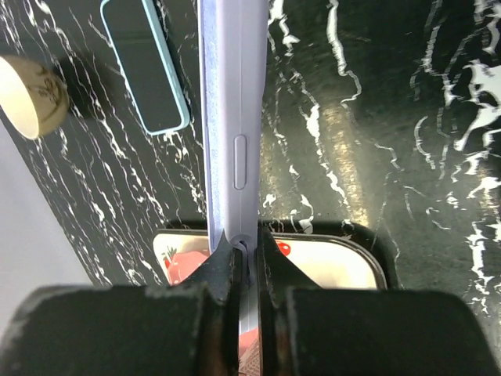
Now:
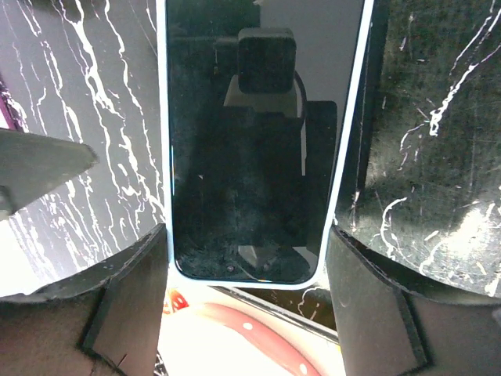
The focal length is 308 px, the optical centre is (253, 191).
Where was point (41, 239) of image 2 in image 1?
[101, 262]
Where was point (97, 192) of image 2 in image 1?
[126, 208]
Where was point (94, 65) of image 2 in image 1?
[113, 137]
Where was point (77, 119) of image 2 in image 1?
[110, 167]
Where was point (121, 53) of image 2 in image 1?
[123, 128]
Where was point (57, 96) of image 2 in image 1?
[99, 159]
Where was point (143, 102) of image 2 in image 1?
[136, 148]
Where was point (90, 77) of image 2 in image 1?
[112, 144]
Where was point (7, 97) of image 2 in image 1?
[74, 168]
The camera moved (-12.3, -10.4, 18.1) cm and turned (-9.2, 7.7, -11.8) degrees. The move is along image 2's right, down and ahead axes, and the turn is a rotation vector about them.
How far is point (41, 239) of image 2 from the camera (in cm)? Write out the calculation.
Match in image 1: (101, 262)
Lens distortion: small
Without the rotation = (101, 262) rotated by (9.2, -7.7, 11.8) degrees = (42, 176)
Shift in y = 176 − 239 = -63 px
Pixels from centre = 176 − 191 = -15 px
Depth = (focal length × move down − pixels from centre × move ahead) / shift = (308 × (-10.4) − (-15) × 18.1) / (-63) = (-3203.2 − (-271.5)) / (-63) = -2931.7 / (-63) = 46.5 cm
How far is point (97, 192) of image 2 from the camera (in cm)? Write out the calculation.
Match in image 1: (126, 208)
Lens distortion: small
Without the rotation = (126, 208) rotated by (9.2, -7.7, 11.8) degrees = (77, 125)
Shift in y = 125 − 192 = -67 px
Pixels from centre = 125 − 191 = -66 px
Depth = (focal length × move down − pixels from centre × move ahead) / shift = (308 × (-10.4) − (-66) × 18.1) / (-67) = (-3203.2 − (-1194.6)) / (-67) = -2008.6 / (-67) = 30.0 cm
